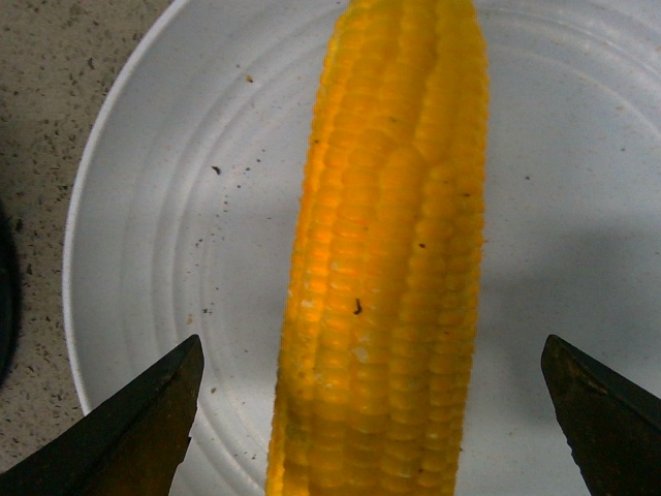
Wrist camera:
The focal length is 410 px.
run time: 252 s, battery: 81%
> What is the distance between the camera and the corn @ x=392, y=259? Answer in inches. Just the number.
3.3
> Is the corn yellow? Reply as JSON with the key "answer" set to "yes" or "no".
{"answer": "yes"}
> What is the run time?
252 s
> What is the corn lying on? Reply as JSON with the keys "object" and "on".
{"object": "corn", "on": "white plate"}
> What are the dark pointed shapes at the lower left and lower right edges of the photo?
They are the fingers of the gripper.
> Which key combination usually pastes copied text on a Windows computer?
Ctrl+V
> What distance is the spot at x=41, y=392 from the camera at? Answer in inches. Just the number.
6.4
